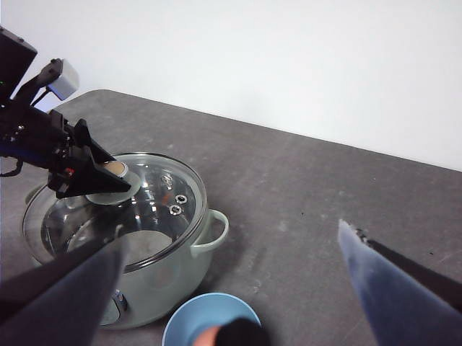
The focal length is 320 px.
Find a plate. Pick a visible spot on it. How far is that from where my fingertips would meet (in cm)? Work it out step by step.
Where the fingertips would meet: at (236, 234), depth ≈ 13.4 cm
Plate: at (184, 320), depth ≈ 41.4 cm
Ahead = object depth - fingertip depth = 41.4 - 13.4 = 28.0 cm
Right of the fingertips ≈ -6.6 cm
Down from the fingertips ≈ 16.3 cm
Total distance = √(ahead² + right² + down²) = √(28.0² + (-6.6)² + 16.3²) = 33.1 cm
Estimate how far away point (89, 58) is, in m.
0.993
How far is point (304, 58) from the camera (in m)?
0.733
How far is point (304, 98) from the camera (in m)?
0.789
